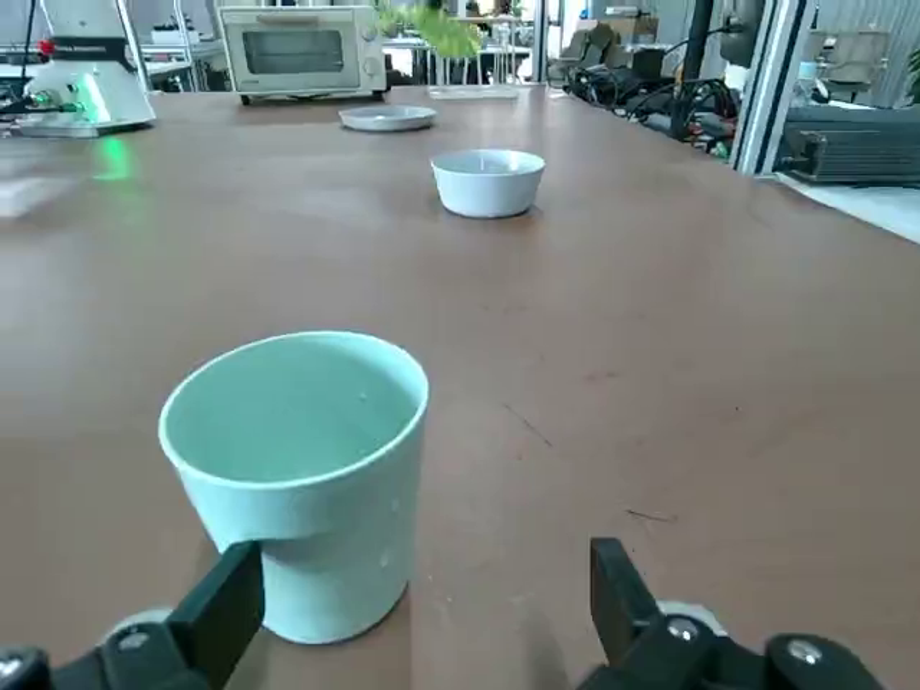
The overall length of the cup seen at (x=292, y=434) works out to 9.6 centimetres.
